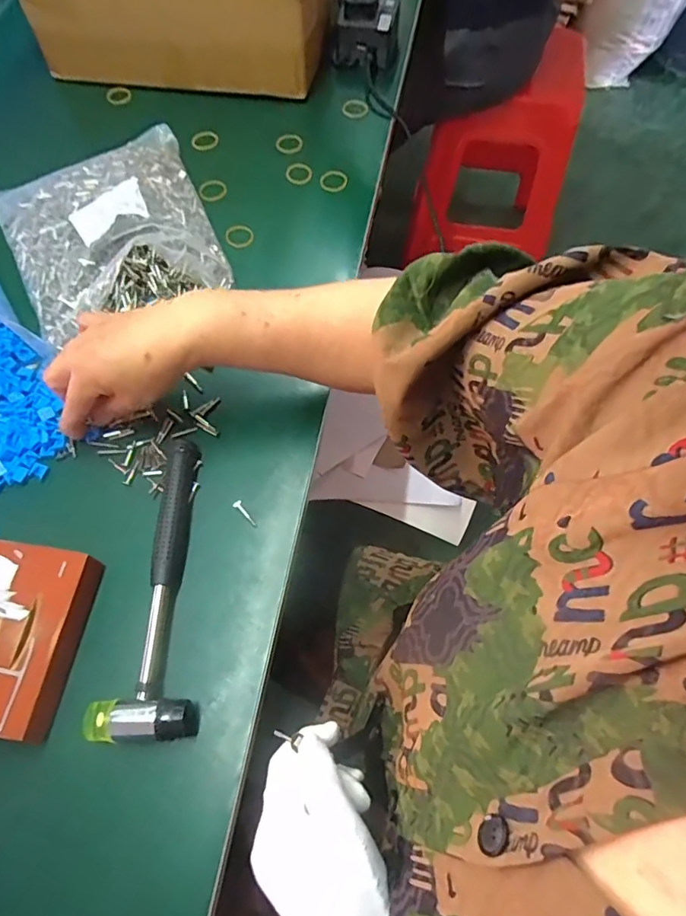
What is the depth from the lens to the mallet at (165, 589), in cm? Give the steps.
Opposite edges: (176, 439), (174, 741)
Physical size across the view ≈ 24.4 cm
Apparent size = √((176 - 174)² + (741 - 439)²) = 302 px
Focal length ≈ 520 px
Distance from the camera = focal length · physical size / apparent size = 520 · 24.4 / 302 = 42.0 cm
